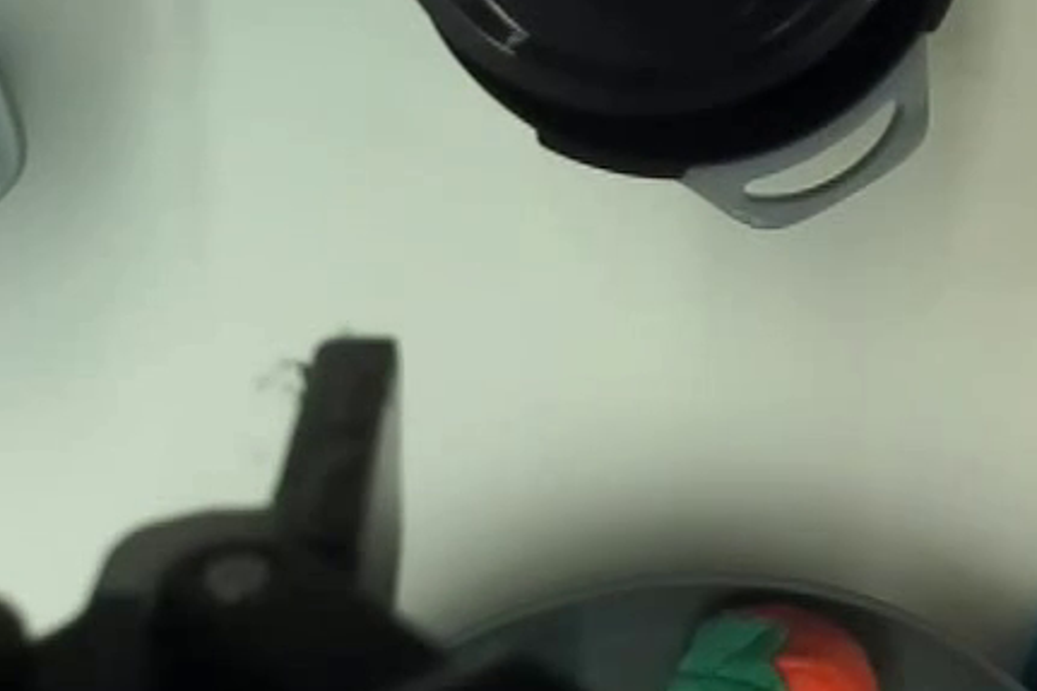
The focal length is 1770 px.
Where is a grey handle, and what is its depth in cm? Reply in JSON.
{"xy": [718, 181], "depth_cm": 36.2}
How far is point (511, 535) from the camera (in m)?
0.459
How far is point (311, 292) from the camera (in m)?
0.439
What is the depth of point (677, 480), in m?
0.460
